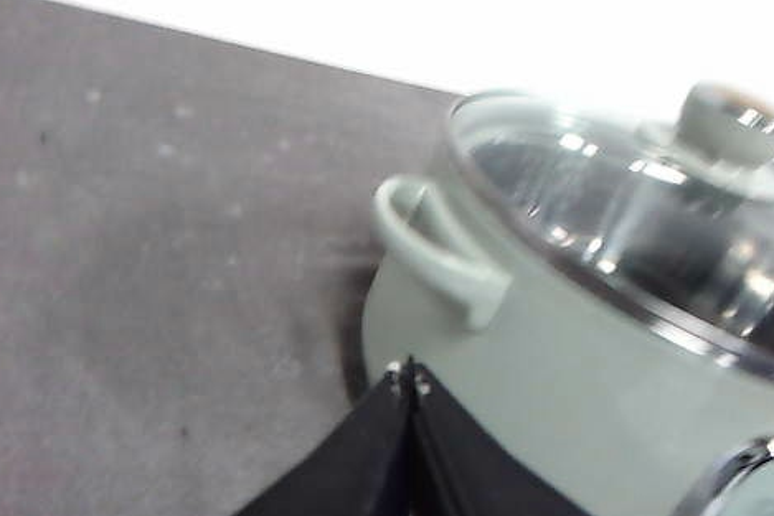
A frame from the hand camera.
**To set a sponge in the opposite half of the image from the lid knob, should the robot put it in the right or left half?**
left

**Want the lid knob closer to the image centre? Push it from which side, right or left?**
right

